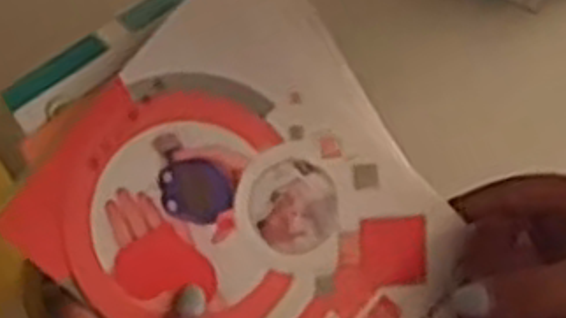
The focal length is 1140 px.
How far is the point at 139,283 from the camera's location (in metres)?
0.433

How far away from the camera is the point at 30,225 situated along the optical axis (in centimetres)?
41.9

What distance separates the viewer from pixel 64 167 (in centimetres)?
42.5

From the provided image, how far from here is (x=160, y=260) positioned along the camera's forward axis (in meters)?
0.436

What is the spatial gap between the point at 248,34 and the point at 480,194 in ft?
0.386

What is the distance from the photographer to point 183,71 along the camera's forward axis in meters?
0.436

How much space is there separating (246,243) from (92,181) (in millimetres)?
66

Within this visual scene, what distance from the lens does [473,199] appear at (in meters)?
0.479

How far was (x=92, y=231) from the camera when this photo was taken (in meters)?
0.427

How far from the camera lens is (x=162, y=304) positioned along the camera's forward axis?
43.6 cm

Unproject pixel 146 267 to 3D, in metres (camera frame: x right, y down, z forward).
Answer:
(-0.052, 0.042, 0.435)

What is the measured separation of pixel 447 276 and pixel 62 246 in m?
0.159

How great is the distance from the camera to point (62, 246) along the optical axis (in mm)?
424

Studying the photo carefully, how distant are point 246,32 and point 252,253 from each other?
87mm

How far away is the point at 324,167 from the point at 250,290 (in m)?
0.058

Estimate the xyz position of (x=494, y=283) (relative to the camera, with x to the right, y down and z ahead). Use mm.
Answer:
(80, 47, 437)

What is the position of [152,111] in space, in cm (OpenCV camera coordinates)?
(-5.0, -1.8, 43.6)
